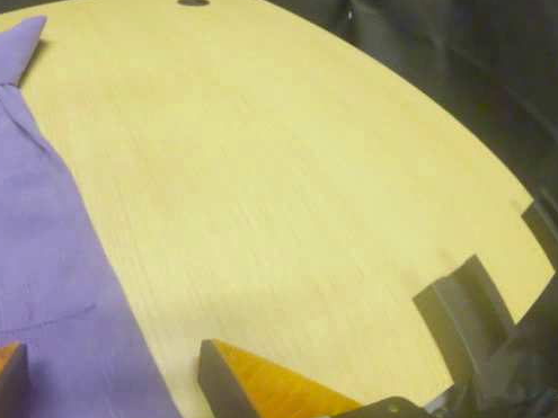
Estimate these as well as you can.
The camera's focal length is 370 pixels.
Quick one: the spot at <8, 25> or the tabletop @ <292, 175>, which is farther out from the camera?
Options: the spot at <8, 25> | the tabletop @ <292, 175>
the spot at <8, 25>
Looking at this photo, what's the depth of the spot at <166, 384>?
Options: 35 cm | 9 cm | 22 cm | 14 cm
14 cm
Quick one: depth of the spot at <79, 327>?
Options: 14 cm | 7 cm
14 cm
Range to the spot at <319, 412>?
Options: 6 cm | 30 cm | 17 cm | 10 cm
10 cm
Who's farther from the camera here, the spot at <51, 189> or the spot at <214, 39>?
Options: the spot at <214, 39> | the spot at <51, 189>
the spot at <214, 39>
Tell me the distance between the camera and the spot at <212, 313>.
Options: 31 cm | 17 cm
17 cm
